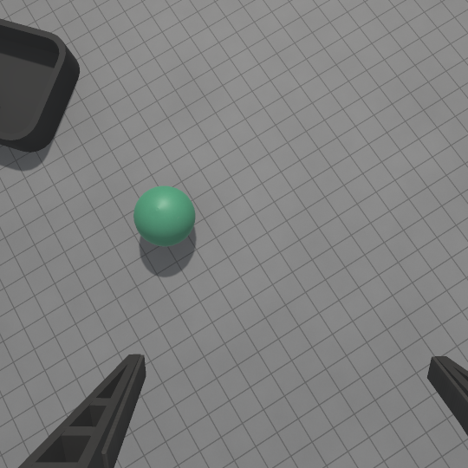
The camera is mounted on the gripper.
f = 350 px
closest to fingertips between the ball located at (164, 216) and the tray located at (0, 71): ball
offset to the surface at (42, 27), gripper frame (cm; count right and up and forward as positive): -18.6, 15.8, 23.5
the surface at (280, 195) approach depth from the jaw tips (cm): 15.9
